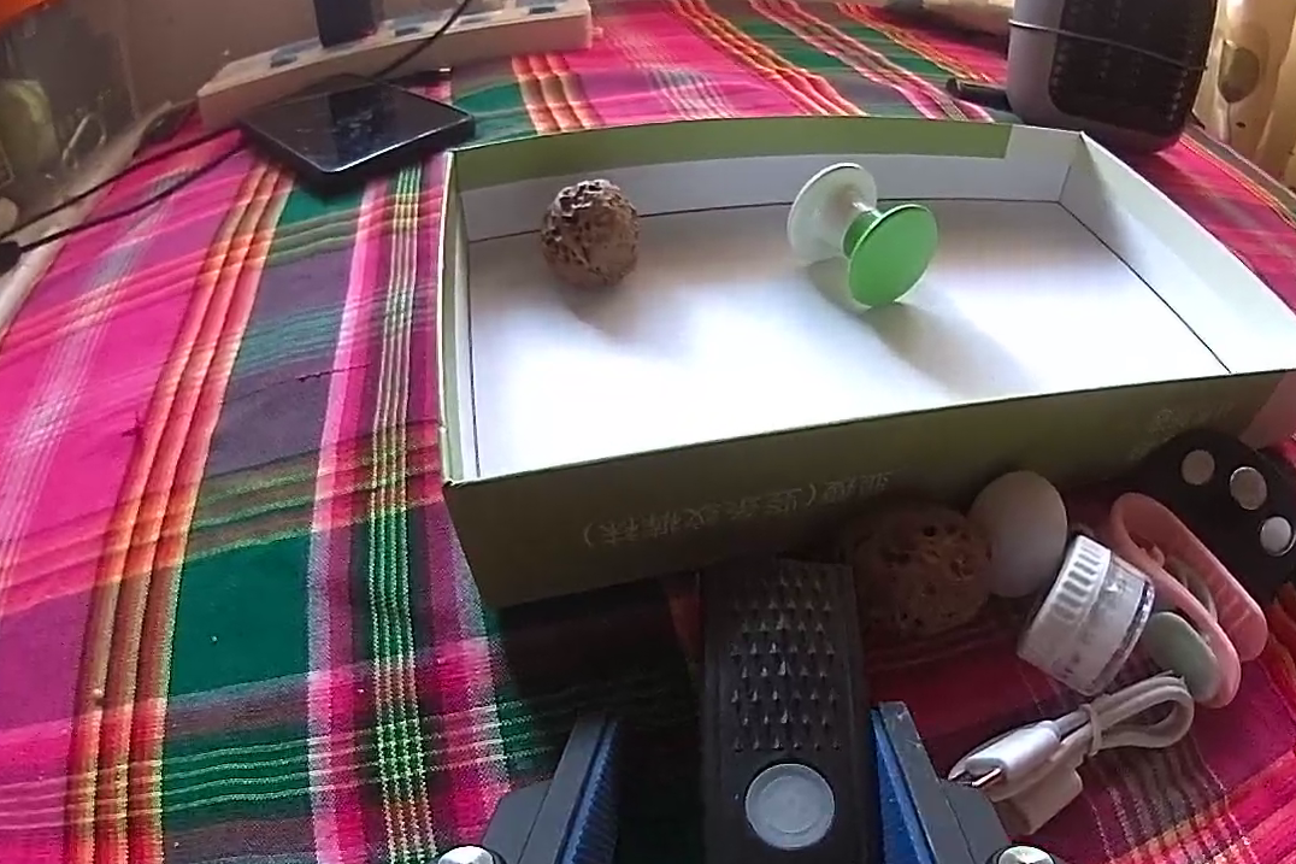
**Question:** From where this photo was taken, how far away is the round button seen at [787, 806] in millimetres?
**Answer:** about 107 mm

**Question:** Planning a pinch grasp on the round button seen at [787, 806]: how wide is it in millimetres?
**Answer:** about 14 mm

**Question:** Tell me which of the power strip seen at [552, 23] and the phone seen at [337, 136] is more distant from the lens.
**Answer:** the power strip

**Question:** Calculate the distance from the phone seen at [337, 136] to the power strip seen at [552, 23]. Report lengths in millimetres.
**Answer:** about 166 mm

